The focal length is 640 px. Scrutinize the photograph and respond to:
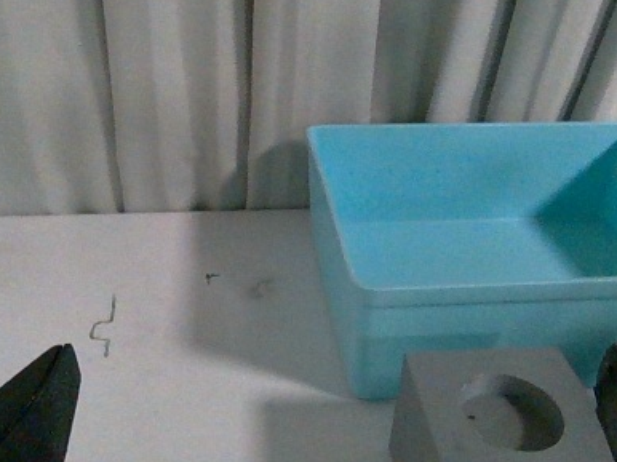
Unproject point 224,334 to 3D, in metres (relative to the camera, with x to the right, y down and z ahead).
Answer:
(-0.064, 0.079, 0.486)

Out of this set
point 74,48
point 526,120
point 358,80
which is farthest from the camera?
point 526,120

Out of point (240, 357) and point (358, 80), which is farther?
point (358, 80)

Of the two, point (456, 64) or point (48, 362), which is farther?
point (456, 64)

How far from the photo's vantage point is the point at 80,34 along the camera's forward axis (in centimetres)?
51.6

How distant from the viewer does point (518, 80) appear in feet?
1.95

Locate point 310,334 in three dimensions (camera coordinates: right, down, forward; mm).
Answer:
(1, 79, 491)

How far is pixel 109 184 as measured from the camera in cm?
60.6

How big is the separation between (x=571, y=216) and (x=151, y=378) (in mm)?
445

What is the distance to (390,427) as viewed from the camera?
0.42 meters

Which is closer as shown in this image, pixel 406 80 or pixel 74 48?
pixel 74 48

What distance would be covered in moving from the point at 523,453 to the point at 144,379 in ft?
0.83

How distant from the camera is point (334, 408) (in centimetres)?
43.1

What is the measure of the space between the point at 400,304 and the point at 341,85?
252 millimetres

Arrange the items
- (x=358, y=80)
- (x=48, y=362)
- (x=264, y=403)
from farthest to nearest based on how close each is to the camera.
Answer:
(x=358, y=80)
(x=264, y=403)
(x=48, y=362)

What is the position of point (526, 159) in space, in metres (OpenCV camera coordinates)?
(0.206, -0.069, 0.619)

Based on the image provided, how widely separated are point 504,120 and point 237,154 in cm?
25.6

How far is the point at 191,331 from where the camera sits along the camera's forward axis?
48.7 cm

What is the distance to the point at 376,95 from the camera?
59.5cm

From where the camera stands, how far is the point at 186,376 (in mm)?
447

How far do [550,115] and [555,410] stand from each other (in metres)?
0.37

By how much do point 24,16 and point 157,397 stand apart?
0.32 m

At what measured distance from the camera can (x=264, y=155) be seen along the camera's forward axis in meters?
0.60
